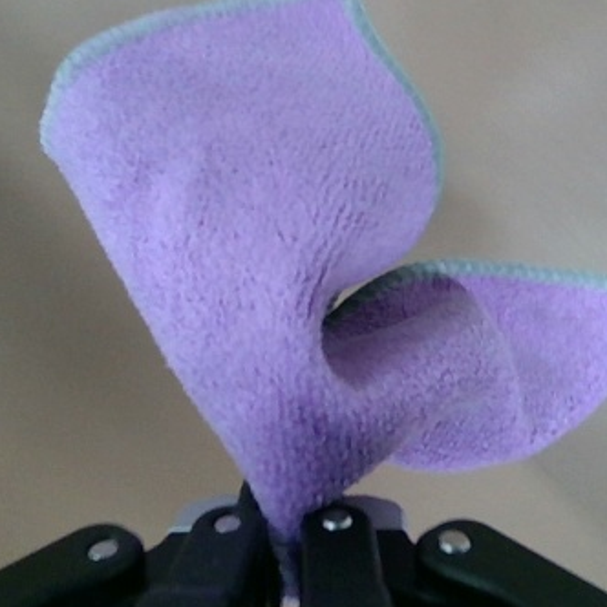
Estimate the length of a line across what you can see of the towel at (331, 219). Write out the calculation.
True span ≈ 12.6 cm
Opposite edges: (196, 5), (485, 463)
Span in the image = √((485 - 196)² + (463 - 5)²) = 542 px
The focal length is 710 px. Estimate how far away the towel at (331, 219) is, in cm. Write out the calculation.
Depth = focal length · true span / span in the image = 710 · 12.6 / 542 = 16.5 cm
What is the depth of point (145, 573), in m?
0.111
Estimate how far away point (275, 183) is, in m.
0.153
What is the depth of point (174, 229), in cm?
14.9
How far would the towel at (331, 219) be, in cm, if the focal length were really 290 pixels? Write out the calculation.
Depth = focal length · true span / span in the image = 290 · 12.6 / 542 = 6.7 cm
